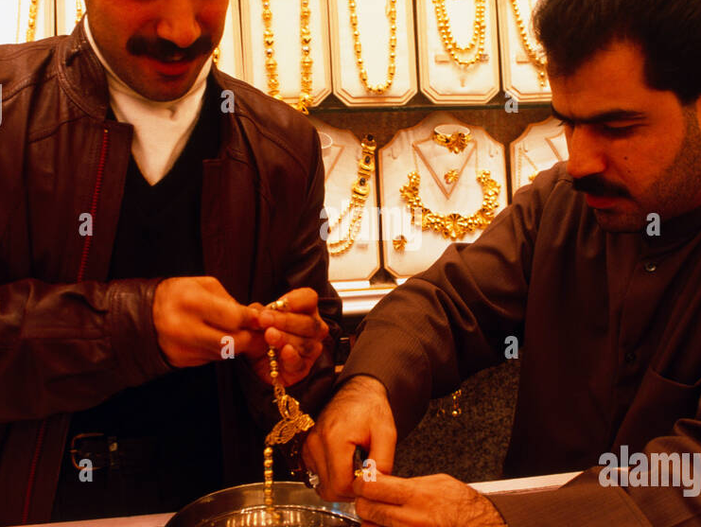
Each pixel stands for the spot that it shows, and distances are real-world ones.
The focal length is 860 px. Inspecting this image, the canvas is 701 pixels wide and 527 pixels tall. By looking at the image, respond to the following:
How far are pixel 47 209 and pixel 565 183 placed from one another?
3.26 feet

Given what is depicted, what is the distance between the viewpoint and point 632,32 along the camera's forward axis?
132 centimetres

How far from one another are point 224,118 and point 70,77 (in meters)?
0.28

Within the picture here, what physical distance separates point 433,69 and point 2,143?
1486 millimetres

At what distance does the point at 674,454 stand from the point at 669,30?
64 cm

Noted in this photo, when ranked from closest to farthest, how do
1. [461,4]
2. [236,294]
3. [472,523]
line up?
[472,523] → [236,294] → [461,4]

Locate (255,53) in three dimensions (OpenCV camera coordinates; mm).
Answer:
(-280, -623, 2565)

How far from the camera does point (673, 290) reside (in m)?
1.49

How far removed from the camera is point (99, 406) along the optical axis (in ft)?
5.40

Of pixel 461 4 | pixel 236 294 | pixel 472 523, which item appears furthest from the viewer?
pixel 461 4

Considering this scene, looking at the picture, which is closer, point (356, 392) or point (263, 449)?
point (356, 392)

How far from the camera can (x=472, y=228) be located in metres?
2.69

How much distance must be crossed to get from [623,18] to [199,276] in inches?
31.6

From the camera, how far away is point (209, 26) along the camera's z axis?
1.44 meters

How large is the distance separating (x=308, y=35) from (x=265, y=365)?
4.78 feet

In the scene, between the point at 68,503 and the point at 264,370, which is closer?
the point at 264,370

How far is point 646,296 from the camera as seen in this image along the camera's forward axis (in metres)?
1.50

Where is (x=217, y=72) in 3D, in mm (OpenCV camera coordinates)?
(-268, -385, 1742)

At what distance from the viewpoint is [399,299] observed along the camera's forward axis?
1.67 m

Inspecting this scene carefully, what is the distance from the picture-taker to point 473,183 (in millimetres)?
2716

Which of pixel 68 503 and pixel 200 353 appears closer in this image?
pixel 200 353

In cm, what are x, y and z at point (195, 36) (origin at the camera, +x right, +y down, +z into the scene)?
(-25, -37, 141)

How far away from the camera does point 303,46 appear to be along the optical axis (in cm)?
259
